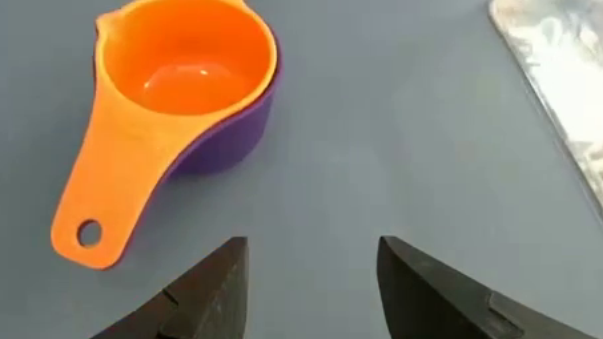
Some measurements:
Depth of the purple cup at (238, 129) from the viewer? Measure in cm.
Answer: 20.7cm
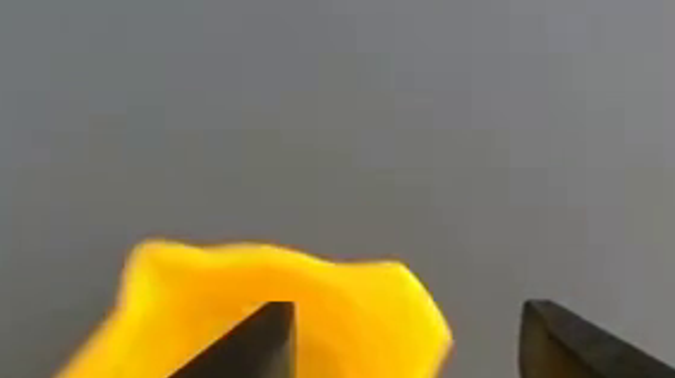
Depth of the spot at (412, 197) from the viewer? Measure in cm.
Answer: 18.0cm
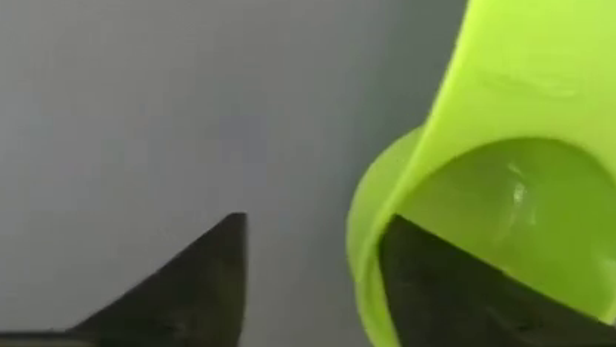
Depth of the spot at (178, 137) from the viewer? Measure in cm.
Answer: 12.0cm
